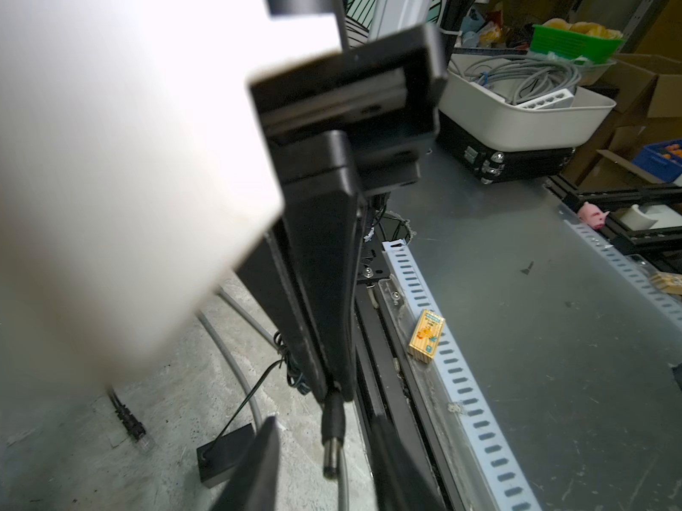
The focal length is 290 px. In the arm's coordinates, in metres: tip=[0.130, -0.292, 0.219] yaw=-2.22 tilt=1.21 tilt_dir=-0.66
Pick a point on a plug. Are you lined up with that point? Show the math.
Plug: at (332, 437)
Going straight down, the gripper lands at: (320, 430)
Gap right in the image: about 0.004 m
Gap up in the image: about -0.002 m
Image right, in the arm's axes = (cos(yaw), sin(yaw)) = (cos(-2.22), sin(-2.22)) = (-0.605, -0.797)
Image up, in the arm's axes = (-sin(yaw), cos(yaw)) = (0.797, -0.605)
Move = gap right * image right + gap up * image up = 0.004 * (-0.605, -0.797) + (-0.002) * (0.797, -0.605) = (-0.004, -0.002) m
New position = tip + move = (0.130, -0.292) + (-0.004, -0.002) = (0.126, -0.294) m
Distance to move = sqrt((-0.004)^2 + (-0.002)^2) = 0.004 m
Lined up (within 0.02 m)? 0.004 < 0.02, so yes
